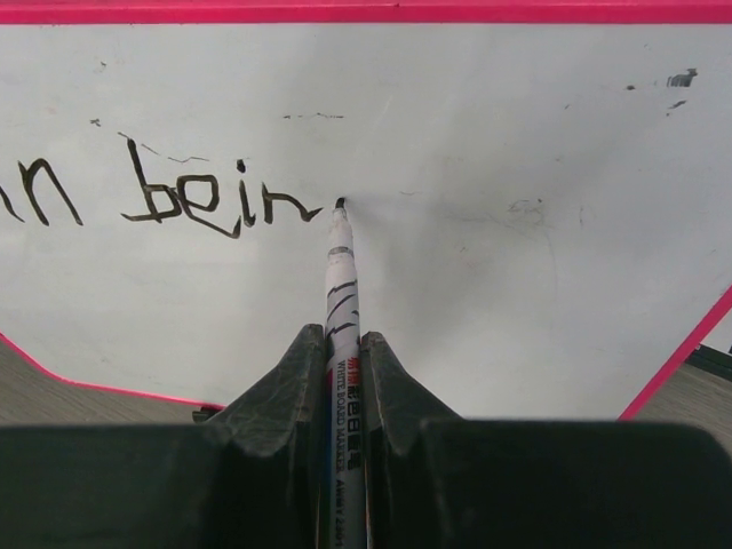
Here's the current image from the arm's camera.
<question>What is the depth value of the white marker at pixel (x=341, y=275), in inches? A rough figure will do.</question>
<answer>6 in</answer>
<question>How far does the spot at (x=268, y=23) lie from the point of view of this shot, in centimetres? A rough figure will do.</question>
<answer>14 cm</answer>
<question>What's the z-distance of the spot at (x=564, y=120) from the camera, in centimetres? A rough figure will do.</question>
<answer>15 cm</answer>
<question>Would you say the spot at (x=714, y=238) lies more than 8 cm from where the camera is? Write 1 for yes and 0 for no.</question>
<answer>1</answer>
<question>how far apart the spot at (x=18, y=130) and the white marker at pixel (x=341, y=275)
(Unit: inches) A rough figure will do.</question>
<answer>5 in</answer>
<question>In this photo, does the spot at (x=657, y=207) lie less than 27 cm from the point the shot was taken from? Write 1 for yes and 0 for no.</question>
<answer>1</answer>
